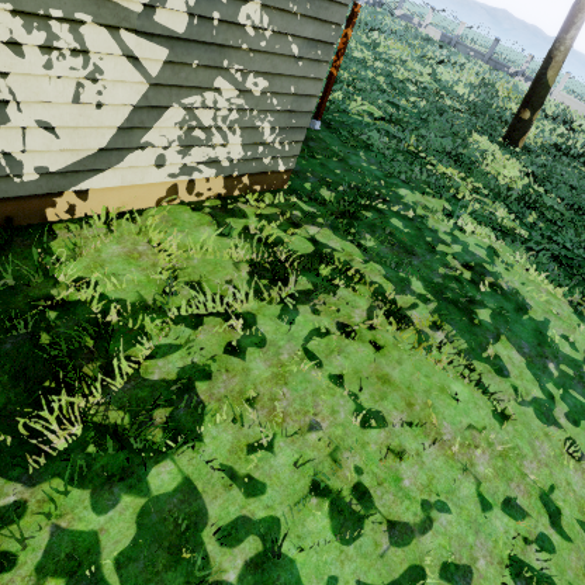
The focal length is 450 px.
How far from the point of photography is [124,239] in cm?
543

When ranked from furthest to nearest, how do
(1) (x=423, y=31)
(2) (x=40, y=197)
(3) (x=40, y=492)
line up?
(1) (x=423, y=31)
(2) (x=40, y=197)
(3) (x=40, y=492)

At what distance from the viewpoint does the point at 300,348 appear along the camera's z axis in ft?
16.3

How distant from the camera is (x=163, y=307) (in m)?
4.67

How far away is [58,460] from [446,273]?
5.97m

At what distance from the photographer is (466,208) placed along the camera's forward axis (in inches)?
386

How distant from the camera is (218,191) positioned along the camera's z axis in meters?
6.77

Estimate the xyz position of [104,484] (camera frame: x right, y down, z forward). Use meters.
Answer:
(-1.33, 1.37, 3.34)

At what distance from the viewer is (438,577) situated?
138 inches

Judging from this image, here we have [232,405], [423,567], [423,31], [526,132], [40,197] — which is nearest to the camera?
[423,567]

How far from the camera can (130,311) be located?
4454 mm

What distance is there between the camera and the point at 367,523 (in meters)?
3.68

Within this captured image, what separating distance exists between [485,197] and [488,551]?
8.97 meters

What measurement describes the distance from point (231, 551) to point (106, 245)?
11.6 ft

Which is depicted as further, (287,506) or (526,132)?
(526,132)

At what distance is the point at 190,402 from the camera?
4.05 meters

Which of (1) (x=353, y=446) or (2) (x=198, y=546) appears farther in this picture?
(1) (x=353, y=446)

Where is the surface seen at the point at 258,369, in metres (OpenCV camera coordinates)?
(-0.33, 0.76, 4.56)

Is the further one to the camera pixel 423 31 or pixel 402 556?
pixel 423 31

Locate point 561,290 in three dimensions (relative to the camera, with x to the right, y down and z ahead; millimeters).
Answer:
(5044, -44, 8065)

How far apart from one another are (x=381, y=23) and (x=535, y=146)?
2106cm

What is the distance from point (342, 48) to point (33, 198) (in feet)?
23.8

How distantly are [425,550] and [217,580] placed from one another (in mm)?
1696
